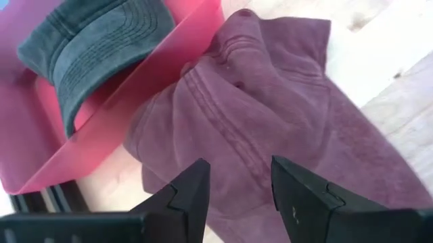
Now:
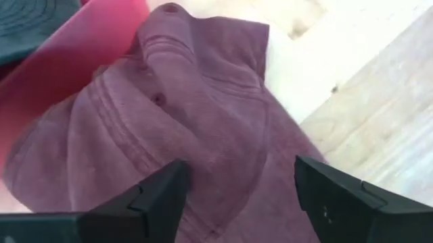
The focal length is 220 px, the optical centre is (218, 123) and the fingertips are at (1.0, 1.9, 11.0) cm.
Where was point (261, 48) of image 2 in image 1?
[323, 42]
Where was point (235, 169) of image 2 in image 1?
[306, 139]
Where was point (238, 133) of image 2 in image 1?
[307, 111]
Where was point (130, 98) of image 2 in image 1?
[219, 83]
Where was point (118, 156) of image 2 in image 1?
[210, 129]
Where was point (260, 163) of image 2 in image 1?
[326, 137]
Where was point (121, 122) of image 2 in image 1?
[212, 102]
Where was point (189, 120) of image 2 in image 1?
[267, 99]
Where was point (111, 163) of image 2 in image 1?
[204, 134]
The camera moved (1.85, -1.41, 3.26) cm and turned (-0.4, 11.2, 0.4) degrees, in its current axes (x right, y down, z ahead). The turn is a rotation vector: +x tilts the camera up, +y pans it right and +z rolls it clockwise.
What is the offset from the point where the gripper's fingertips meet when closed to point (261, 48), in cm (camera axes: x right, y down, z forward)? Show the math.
Same point in image 1: (323, 42)
Lens distortion: small, but the point shifts too little to triangulate reliably
Depth by eye ~ 15.4 cm
Right of the camera = (x - centre x) * depth / focal length = (261 - 218) * 15.4 / 220 = 3.0 cm
Down from the camera = (y - centre y) * depth / focal length = (48 - 123) * 15.4 / 220 = -5.2 cm
From the fingertips = (right, down, depth) - fingertips = (3.0, -5.2, 15.4) - (1.0, 1.9, 11.0) = (2.0, -7.1, 4.4) cm
Would the fingertips close on that exact spot? no
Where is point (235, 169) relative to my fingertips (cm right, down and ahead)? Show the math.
Same point in image 1: (306, 139)
Lens distortion: small
Without the rotation = (306, 139) rotated by (0.4, -11.2, -0.4) degrees = (259, 136)
Disparity in y = 136 - 169 = -33 px
Pixels from centre = 136 - 123 = 13 px
Depth = (focal length * move down - pixels from centre * move ahead) / disparity = (220 * (-1.41) - 13 * 3.26) / (-33) = (-310.2 - 42.38) / (-33) = -352.58 / (-33) = 10.7 cm
Right of the camera = (x - centre x) * depth / focal length = (235 - 218) * 10.7 / 220 = 0.8 cm
Down from the camera = (y - centre y) * depth / focal length = (169 - 123) * 10.7 / 220 = 2.2 cm
From the fingertips = (right, down, depth) - fingertips = (0.8, 2.2, 10.7) - (1.0, 1.9, 11.0) = (-0.2, 0.3, -0.3) cm
Would the fingertips close on that exact spot? yes
